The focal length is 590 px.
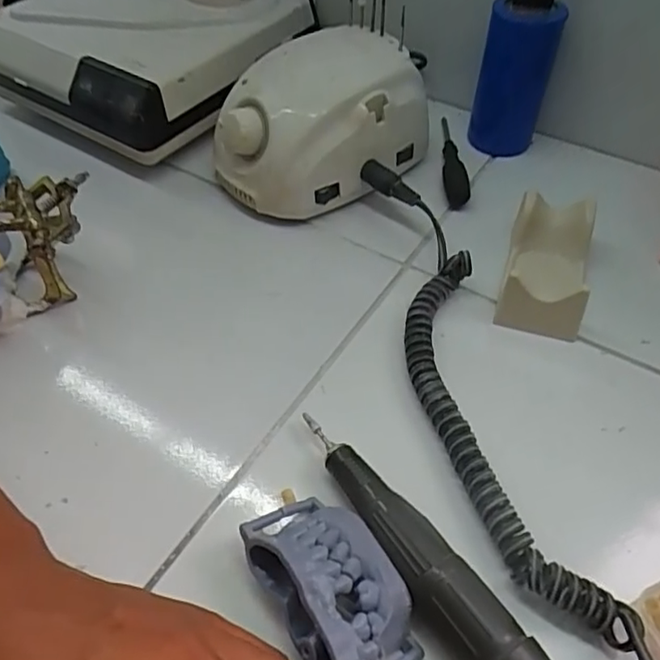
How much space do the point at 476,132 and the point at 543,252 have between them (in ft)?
0.439

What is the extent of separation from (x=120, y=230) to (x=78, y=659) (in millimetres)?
364

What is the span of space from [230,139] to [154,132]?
64 millimetres

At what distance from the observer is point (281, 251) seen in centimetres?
41.2

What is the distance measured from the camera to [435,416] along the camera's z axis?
11.58 inches

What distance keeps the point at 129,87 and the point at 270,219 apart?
120 millimetres

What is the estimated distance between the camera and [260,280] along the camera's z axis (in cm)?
44.1

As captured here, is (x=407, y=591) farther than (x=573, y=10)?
No

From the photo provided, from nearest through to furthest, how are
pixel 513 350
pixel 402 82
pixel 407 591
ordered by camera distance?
pixel 407 591 < pixel 513 350 < pixel 402 82

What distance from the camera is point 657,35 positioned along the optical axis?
0.480 m

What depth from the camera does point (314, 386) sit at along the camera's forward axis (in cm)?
31.9

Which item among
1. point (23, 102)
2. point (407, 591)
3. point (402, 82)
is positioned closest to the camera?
point (407, 591)

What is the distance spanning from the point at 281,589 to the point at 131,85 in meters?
0.311

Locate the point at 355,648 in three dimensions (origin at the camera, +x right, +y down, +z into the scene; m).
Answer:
(0.010, 0.121, 0.222)

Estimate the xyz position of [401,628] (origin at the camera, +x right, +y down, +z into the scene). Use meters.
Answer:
(0.028, 0.119, 0.233)

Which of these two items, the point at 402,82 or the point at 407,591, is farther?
the point at 402,82

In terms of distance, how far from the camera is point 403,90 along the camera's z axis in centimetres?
38.1

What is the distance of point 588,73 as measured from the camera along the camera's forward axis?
47.4 centimetres

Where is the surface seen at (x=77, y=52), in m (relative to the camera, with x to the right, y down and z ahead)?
(-0.166, -0.182, 0.384)

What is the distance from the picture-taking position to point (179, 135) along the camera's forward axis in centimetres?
41.3

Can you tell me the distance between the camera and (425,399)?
30.0 centimetres

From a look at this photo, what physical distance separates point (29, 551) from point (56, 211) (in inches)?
7.48

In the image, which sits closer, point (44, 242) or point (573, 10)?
point (44, 242)
